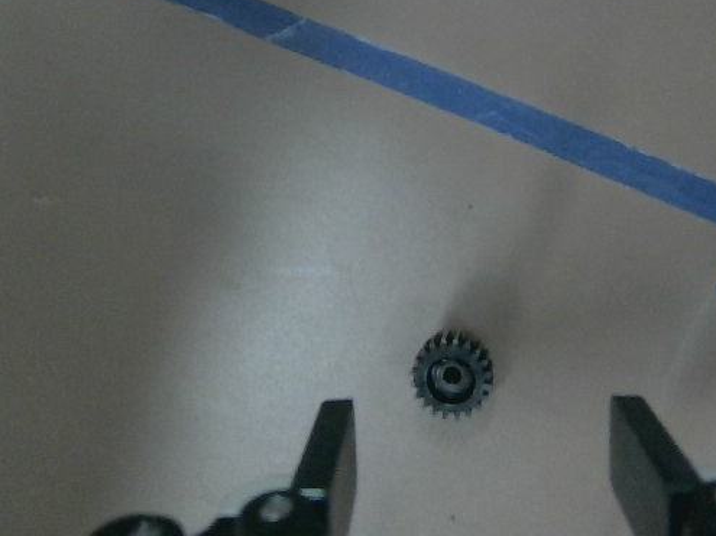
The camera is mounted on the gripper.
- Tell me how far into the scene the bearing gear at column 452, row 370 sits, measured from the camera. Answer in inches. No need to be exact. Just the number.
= 7
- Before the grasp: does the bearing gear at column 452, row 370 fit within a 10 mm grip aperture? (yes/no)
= no
